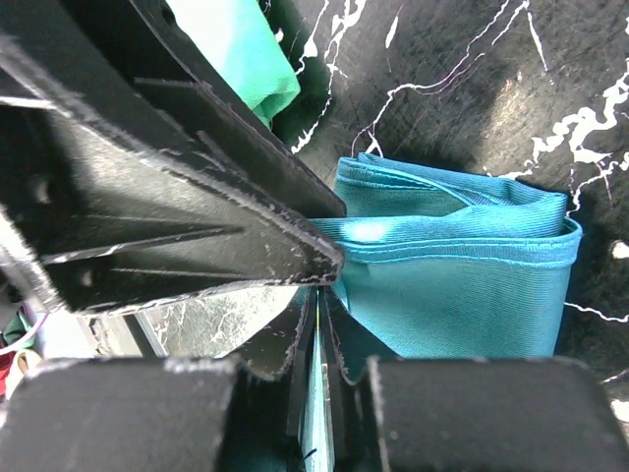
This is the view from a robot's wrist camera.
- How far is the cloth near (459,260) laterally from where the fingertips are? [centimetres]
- 4.5cm right, roughly.
